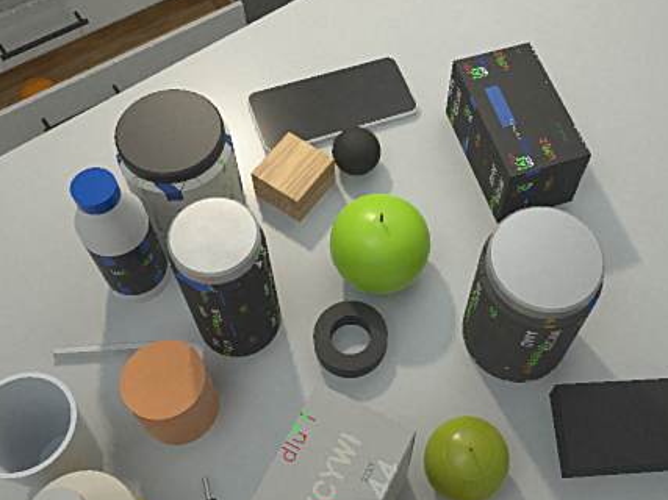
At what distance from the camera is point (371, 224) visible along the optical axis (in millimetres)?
643

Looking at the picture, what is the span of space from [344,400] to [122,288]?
0.232m

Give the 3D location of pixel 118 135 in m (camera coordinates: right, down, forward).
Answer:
(-0.159, -0.087, 0.650)

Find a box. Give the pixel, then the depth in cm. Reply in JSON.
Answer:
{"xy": [628, 427], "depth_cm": 61.2}

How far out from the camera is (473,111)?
0.699 metres

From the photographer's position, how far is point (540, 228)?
56.3 centimetres

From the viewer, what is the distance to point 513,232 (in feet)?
1.845

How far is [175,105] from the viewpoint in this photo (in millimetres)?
662

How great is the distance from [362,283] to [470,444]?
0.492ft

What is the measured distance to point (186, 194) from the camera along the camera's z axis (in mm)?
655

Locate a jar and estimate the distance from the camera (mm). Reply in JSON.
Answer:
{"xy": [175, 153], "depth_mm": 641}

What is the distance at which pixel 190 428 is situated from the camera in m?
0.623

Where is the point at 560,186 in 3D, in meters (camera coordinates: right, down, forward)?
(0.193, -0.054, 0.698)

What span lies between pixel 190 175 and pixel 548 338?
288 millimetres

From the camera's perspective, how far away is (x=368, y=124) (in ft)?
2.513
